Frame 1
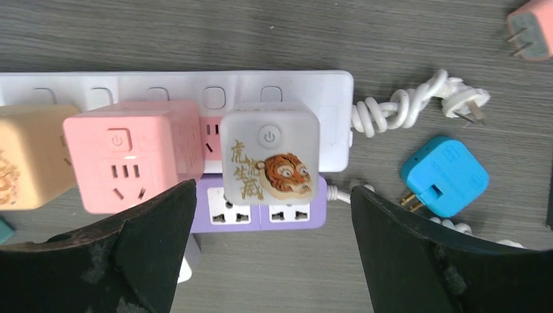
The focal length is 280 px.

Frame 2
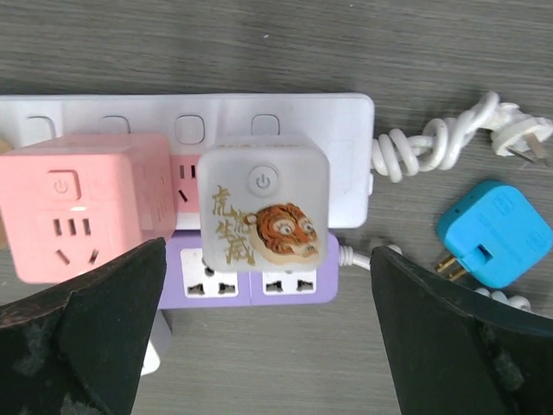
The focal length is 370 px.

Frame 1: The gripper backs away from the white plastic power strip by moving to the right.
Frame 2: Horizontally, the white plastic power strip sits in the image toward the left.
